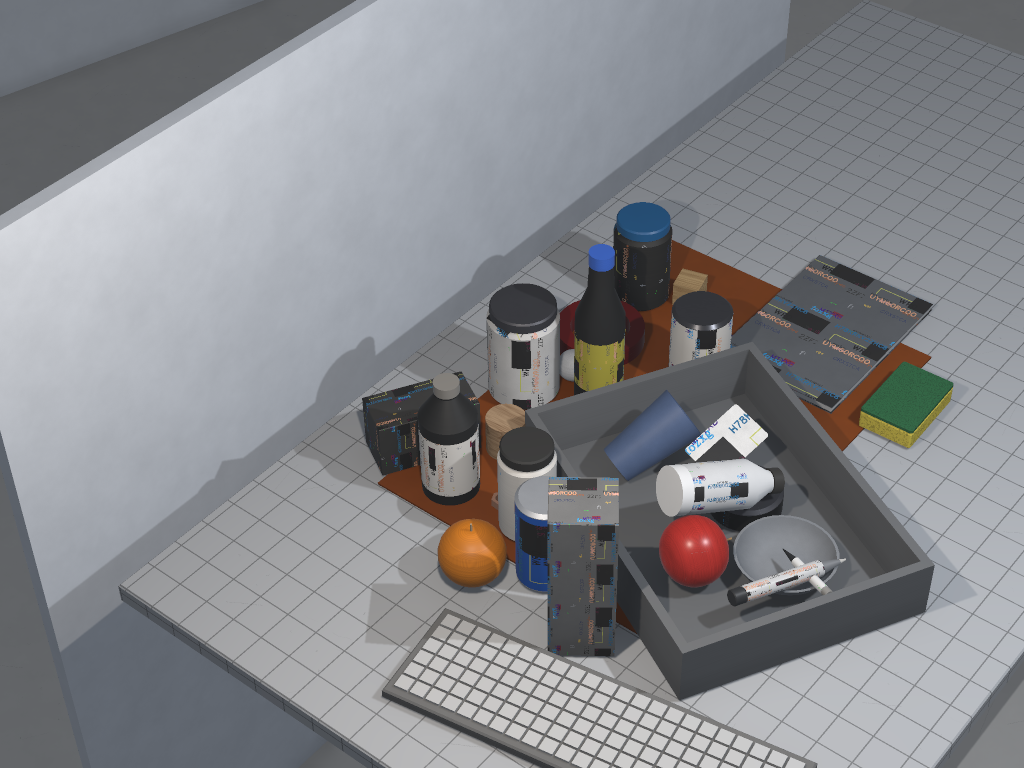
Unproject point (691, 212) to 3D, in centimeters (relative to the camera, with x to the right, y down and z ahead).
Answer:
(24.8, -23.7, 258.2)

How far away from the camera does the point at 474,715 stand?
191.9 centimetres

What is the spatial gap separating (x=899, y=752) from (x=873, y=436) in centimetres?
46.8

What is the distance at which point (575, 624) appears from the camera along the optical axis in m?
1.956

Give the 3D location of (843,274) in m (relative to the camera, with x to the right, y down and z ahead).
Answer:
(0.436, -0.144, 2.454)

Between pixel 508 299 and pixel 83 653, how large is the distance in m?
0.691

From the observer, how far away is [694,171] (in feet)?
8.708

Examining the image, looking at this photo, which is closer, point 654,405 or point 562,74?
point 654,405

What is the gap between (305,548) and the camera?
2117 millimetres

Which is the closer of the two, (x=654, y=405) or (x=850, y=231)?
(x=654, y=405)

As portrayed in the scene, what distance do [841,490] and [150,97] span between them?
2598mm

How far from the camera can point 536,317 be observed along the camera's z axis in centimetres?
220.0

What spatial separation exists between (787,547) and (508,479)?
0.326m

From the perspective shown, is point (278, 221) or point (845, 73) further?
point (845, 73)

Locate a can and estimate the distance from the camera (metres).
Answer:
(699, 326), 2.225 metres

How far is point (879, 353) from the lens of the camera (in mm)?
2335

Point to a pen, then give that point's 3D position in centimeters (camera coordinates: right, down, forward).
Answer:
(813, 579), at (32.5, 21.1, 201.3)

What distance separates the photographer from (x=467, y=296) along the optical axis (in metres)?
2.690

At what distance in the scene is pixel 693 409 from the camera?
7.456 ft
